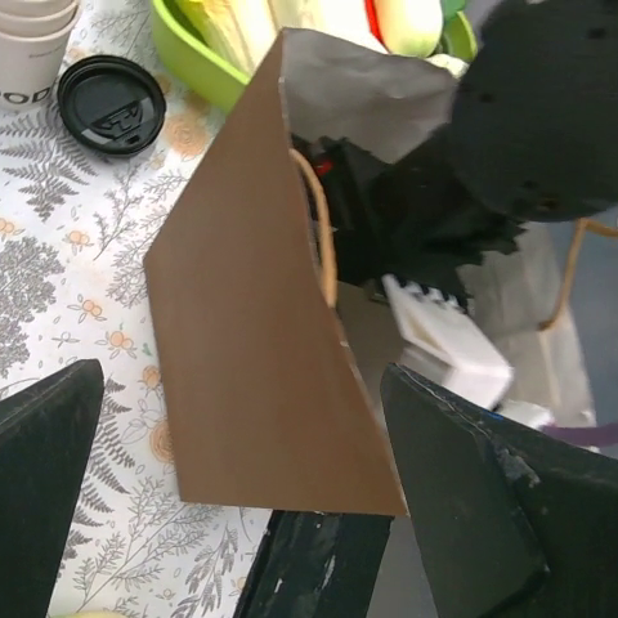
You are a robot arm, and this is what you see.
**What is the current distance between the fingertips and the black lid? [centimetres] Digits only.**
38

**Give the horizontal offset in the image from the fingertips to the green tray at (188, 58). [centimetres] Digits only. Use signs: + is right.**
-5

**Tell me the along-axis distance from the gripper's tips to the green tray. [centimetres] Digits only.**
38

